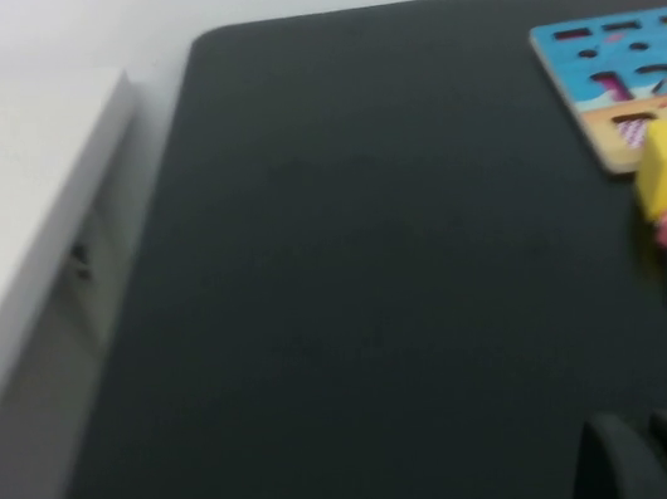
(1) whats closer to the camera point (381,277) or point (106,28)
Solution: point (381,277)
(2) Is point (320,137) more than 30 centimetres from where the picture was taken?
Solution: yes
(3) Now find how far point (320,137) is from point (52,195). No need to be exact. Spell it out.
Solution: eighteen centimetres
